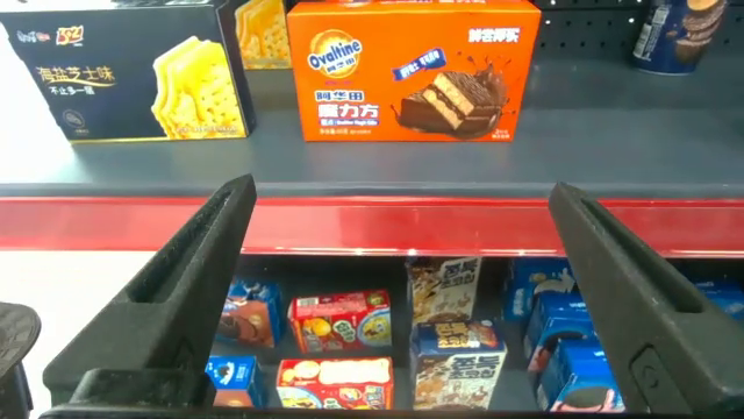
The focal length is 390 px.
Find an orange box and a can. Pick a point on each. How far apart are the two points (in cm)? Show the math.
Orange box: pixel (412, 68), depth ≈ 27.9 cm
Can: pixel (682, 21), depth ≈ 40.3 cm
Offset across the image ≈ 31.1 cm
Depth offset = 40.3 - 27.9 = 12.4 cm
Distance = √(offset across the image² + depth offset²) = √(31.1² + 12.4²) = 33.5 cm
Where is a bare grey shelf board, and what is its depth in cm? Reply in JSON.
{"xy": [629, 133], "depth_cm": 33.0}
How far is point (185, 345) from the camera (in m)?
0.080
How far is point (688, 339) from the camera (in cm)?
7.0
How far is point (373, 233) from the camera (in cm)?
26.5
